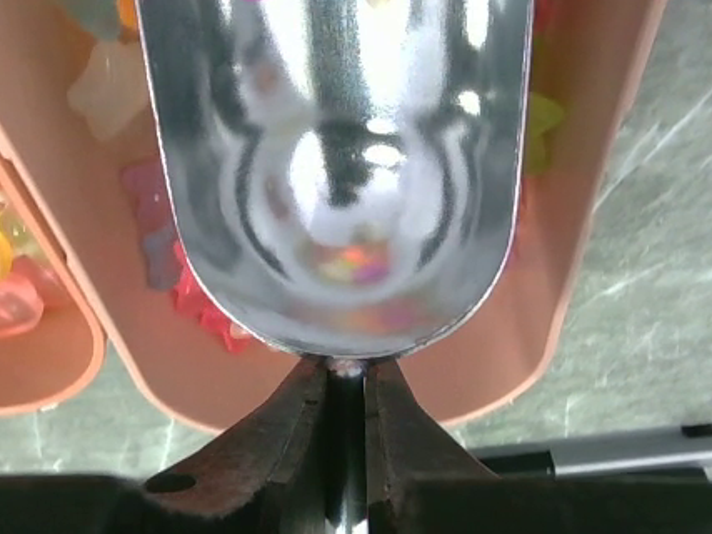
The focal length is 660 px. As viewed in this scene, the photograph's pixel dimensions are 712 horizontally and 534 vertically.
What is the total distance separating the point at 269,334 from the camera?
0.12 meters

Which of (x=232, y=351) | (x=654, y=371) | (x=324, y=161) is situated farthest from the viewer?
(x=654, y=371)

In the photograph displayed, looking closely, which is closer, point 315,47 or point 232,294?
point 315,47

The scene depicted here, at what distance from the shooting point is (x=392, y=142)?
0.10 m

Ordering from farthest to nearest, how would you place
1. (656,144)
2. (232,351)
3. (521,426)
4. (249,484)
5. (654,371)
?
(521,426) → (654,371) → (232,351) → (656,144) → (249,484)

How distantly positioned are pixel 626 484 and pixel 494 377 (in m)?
0.15

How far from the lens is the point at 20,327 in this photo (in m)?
0.17

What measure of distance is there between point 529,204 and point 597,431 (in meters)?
0.18

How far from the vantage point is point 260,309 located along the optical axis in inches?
4.44

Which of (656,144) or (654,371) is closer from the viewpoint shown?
(656,144)

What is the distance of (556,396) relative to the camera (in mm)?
265

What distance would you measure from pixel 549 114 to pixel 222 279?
2.81 inches

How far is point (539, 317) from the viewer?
159 mm

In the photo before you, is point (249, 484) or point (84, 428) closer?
point (249, 484)

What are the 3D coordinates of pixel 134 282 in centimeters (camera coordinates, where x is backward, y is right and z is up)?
(-15.0, -5.0, -0.4)

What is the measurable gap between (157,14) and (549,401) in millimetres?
226

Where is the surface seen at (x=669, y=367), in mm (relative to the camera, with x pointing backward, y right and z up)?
(-254, 124, -40)

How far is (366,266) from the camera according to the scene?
107 millimetres

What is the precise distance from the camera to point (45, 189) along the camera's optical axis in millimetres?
113

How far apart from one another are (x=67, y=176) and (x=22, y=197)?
1.1cm

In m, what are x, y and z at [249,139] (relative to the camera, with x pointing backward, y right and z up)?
(-0.099, -0.016, 0.019)

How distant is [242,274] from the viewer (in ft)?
0.36

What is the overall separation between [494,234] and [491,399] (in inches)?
3.21
